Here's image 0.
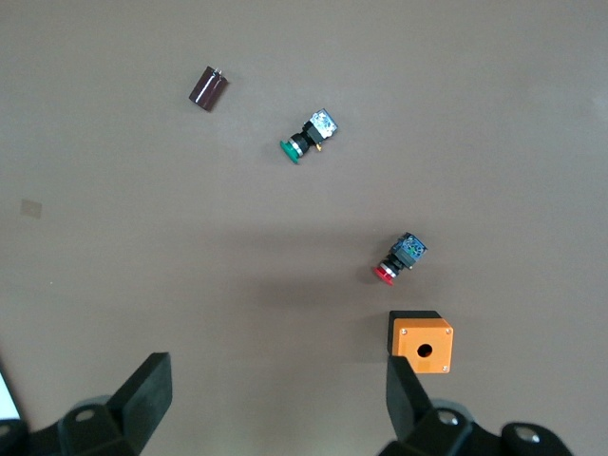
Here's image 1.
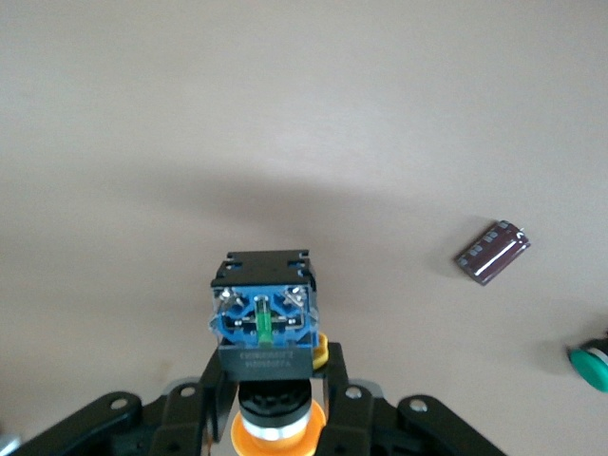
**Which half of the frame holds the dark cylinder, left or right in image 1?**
right

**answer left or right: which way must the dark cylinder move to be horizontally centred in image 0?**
right

